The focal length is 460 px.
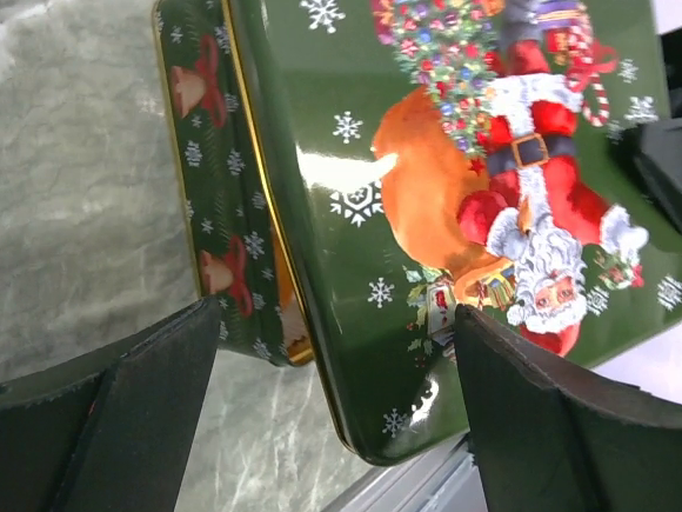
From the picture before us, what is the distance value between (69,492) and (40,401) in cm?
1.7

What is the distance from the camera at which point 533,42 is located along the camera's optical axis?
0.16m

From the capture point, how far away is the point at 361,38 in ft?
0.45

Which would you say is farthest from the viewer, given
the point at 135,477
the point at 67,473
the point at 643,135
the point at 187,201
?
the point at 187,201

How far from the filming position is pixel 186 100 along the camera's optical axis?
0.632 ft

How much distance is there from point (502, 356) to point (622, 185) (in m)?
0.12

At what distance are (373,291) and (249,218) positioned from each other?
64mm

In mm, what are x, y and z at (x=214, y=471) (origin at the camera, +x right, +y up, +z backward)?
(-65, -111, -236)

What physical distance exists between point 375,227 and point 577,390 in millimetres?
74

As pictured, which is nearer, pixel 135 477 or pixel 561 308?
pixel 135 477

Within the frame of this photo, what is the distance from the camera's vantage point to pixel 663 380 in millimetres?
689

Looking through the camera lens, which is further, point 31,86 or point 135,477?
point 31,86

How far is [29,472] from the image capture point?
65 millimetres

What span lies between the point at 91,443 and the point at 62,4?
17.0 centimetres

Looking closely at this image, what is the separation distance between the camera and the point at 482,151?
0.494ft

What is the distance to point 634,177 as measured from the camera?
0.584ft

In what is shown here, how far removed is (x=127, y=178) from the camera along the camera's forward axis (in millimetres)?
196

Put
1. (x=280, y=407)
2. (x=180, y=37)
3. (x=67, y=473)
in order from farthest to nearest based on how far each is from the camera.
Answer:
(x=280, y=407)
(x=180, y=37)
(x=67, y=473)

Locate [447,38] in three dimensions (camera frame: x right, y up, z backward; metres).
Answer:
(0.034, 0.070, -0.147)

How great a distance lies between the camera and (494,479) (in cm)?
10.5

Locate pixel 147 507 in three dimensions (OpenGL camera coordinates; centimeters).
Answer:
(-4.2, -5.5, -10.1)

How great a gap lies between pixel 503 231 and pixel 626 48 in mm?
95
